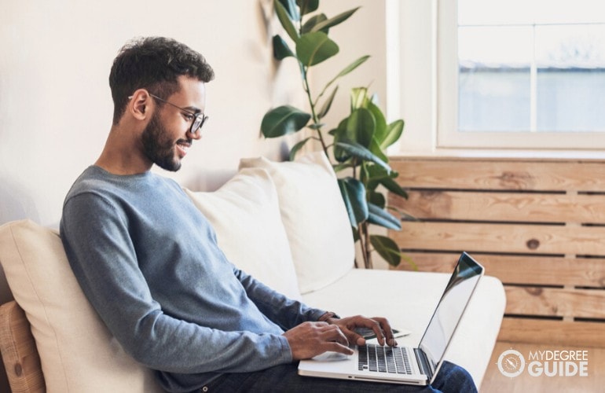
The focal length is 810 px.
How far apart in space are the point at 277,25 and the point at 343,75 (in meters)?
0.31

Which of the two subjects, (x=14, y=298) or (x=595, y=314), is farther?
(x=595, y=314)

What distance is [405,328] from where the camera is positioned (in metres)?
2.12

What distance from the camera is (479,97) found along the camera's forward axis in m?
3.55

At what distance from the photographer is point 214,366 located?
1.46m

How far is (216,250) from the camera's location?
67.1 inches

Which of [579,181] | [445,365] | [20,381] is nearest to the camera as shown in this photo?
[20,381]

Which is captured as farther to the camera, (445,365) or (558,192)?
(558,192)

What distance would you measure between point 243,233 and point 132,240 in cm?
58

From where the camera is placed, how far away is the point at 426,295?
96.6 inches

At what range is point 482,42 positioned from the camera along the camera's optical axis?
3.51 meters

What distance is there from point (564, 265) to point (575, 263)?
0.04 meters

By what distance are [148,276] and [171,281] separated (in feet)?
0.16

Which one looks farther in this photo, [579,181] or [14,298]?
[579,181]

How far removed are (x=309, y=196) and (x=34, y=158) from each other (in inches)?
44.1

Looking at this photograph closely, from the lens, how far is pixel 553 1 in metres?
3.39

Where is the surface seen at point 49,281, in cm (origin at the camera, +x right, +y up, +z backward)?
(-42, -14, -136)

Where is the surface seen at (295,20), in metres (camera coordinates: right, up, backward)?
(-0.03, 0.64, -2.94)

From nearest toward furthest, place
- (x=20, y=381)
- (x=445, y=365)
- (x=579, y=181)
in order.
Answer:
(x=20, y=381), (x=445, y=365), (x=579, y=181)

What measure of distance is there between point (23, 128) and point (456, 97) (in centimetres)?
237

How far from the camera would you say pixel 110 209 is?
1389 millimetres

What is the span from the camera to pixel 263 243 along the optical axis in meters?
2.11

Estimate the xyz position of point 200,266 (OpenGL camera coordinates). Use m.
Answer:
(-0.20, -0.13, -1.57)
